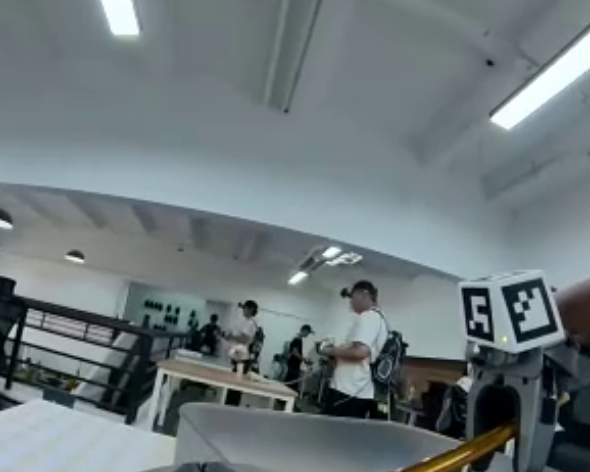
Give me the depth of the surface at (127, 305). 16.6 feet.
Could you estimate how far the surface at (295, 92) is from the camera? Its depth is about 12.2 feet.
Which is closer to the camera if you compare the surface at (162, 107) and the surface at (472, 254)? That would be the surface at (162, 107).
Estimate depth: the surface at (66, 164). I'd say 10.3 feet.
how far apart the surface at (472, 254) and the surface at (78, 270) Close to 21.0 feet.
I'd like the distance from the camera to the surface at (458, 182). That's 14.3 feet.
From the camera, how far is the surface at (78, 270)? Close to 16.0 feet.
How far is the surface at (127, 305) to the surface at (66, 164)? Straight line: 9.8 feet.
